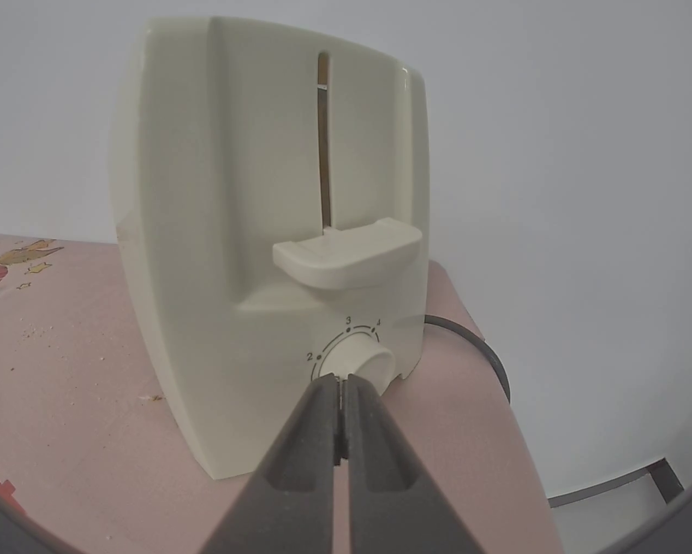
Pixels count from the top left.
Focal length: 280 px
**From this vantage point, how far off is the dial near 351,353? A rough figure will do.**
It's roughly 10 centimeters from the lens.

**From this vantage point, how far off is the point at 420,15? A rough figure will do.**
It's roughly 22 centimeters from the lens.

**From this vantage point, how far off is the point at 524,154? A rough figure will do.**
It's roughly 28 centimeters from the lens.

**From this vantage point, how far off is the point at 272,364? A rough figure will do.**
It's roughly 9 centimeters from the lens.

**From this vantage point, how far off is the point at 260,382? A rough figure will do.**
It's roughly 9 centimeters from the lens.

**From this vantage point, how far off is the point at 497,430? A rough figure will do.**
It's roughly 12 centimeters from the lens.

